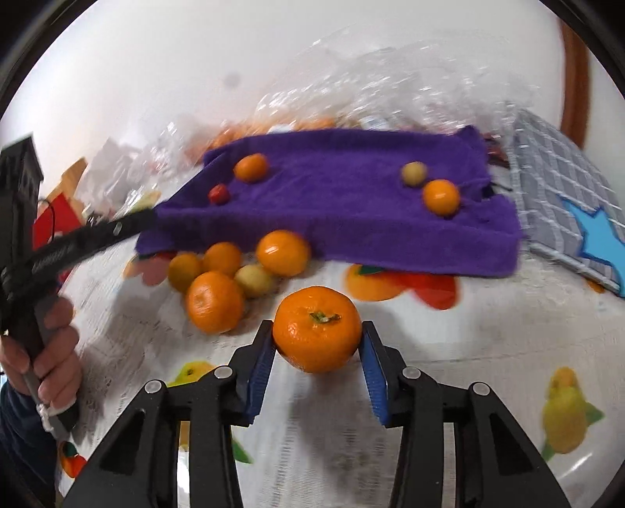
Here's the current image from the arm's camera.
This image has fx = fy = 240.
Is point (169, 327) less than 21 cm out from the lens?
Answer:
Yes.
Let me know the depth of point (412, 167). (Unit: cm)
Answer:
Looks like 21.9 cm.
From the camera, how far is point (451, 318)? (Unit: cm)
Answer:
The depth is 13.4 cm.
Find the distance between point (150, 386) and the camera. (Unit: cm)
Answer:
About 6.0 cm from the camera.
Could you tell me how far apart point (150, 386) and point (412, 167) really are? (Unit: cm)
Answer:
That's roughly 26.4 cm.
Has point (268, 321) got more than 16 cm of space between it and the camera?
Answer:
No.
